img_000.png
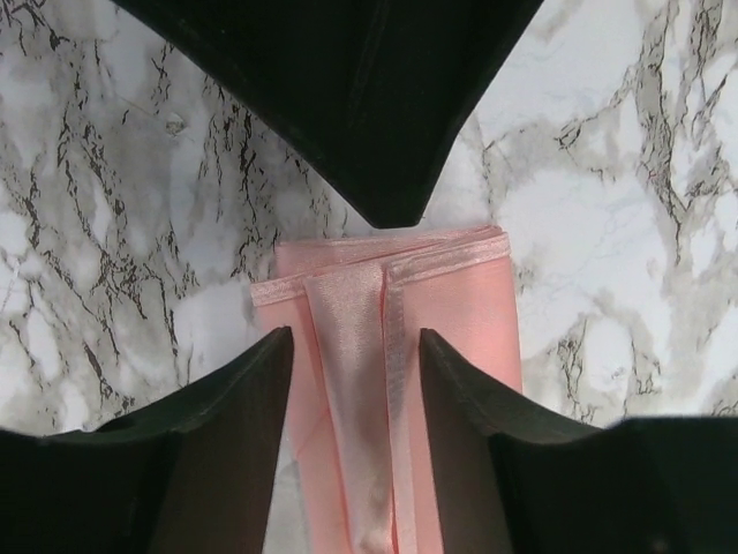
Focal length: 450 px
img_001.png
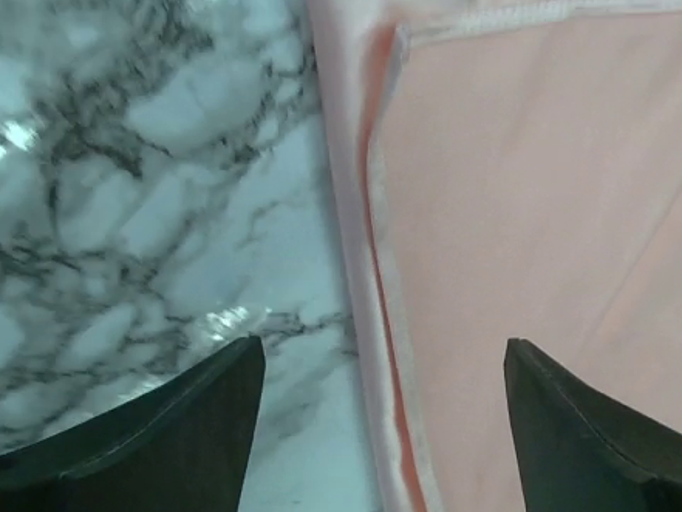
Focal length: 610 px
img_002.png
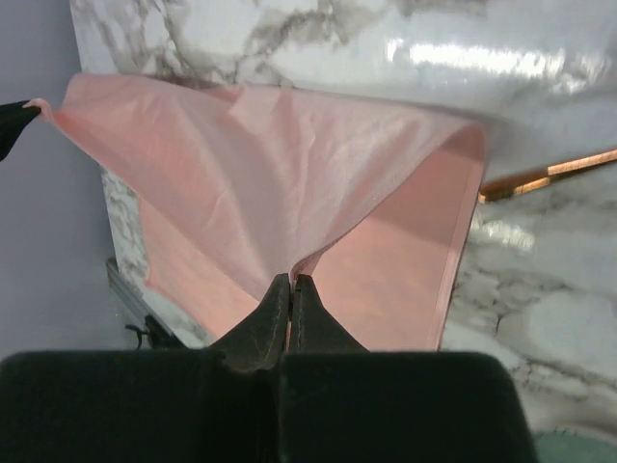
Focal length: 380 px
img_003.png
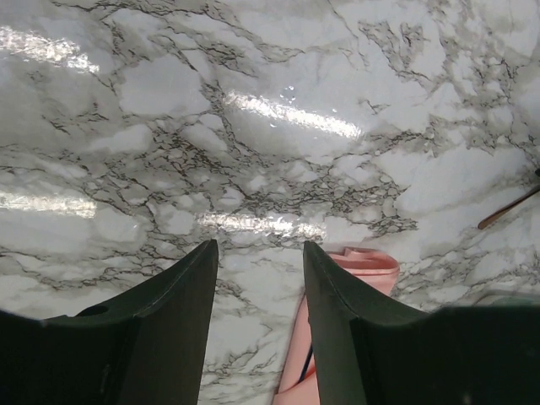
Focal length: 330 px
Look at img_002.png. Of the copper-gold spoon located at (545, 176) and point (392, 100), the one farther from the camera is point (392, 100).
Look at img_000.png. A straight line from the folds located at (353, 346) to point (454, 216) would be 3 inches long.
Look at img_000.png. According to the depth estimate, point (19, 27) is 6 inches from the camera.
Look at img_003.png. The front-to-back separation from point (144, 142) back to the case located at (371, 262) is 4 inches.
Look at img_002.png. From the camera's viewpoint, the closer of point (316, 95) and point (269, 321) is point (269, 321).
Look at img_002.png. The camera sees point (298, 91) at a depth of 11 inches.
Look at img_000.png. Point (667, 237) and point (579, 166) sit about 2 inches from each other.
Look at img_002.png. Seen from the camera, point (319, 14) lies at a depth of 10 inches.
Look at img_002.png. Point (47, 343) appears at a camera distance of 31 inches.
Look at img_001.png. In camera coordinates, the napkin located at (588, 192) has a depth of 9 inches.
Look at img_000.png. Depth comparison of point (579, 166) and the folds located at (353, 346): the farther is point (579, 166).
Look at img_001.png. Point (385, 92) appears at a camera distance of 8 inches.
